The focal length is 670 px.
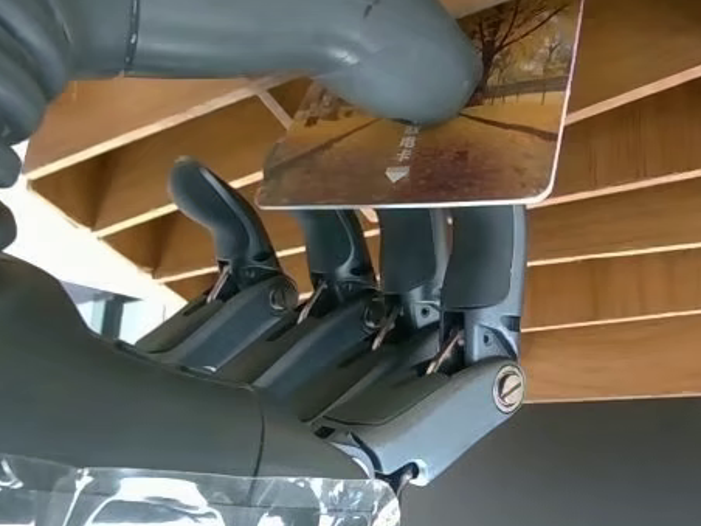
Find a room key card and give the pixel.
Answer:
[466, 155]

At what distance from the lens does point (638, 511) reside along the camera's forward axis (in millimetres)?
243

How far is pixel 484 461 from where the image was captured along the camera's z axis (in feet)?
0.971

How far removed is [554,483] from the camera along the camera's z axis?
0.270 m

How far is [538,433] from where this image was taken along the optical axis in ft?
0.936

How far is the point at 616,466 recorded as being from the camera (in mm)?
257
